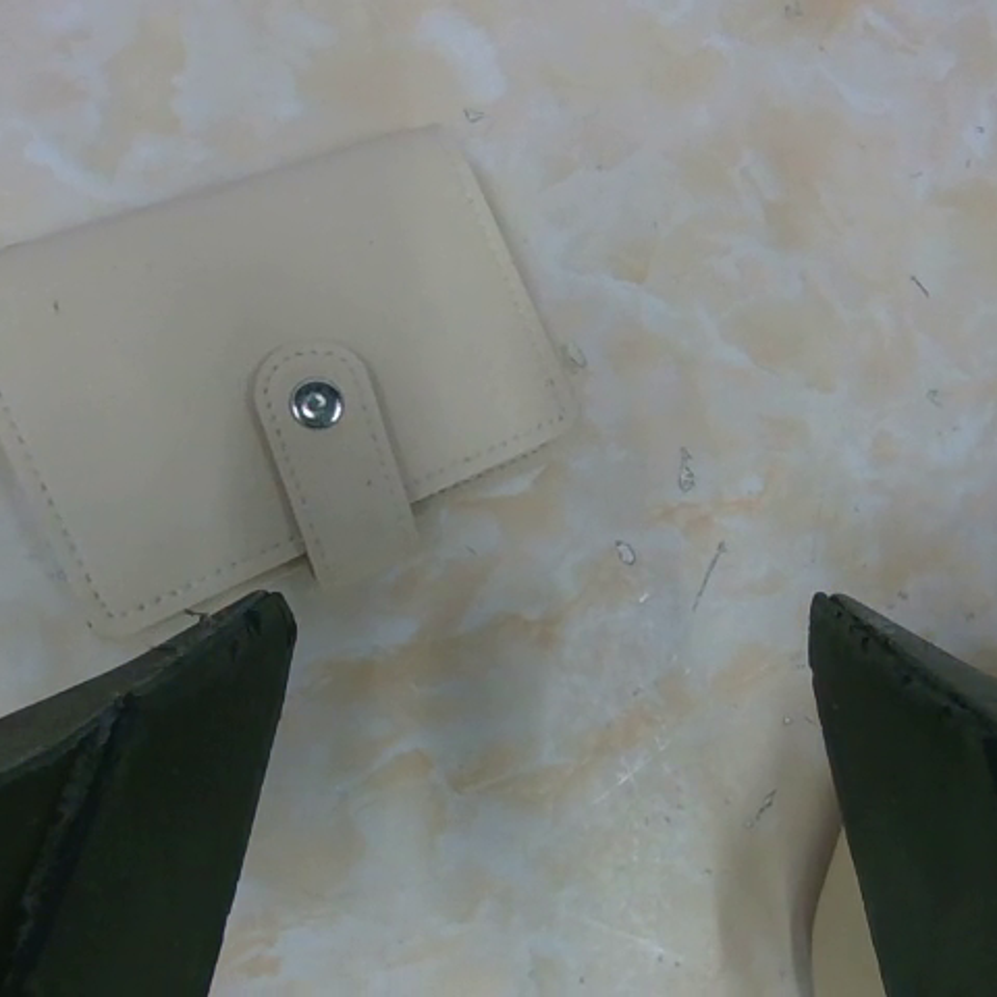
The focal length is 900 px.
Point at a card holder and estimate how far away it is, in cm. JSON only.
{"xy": [169, 343], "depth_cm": 16.7}
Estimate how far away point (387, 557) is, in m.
0.175
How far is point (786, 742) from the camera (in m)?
0.215
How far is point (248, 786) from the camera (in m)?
0.130
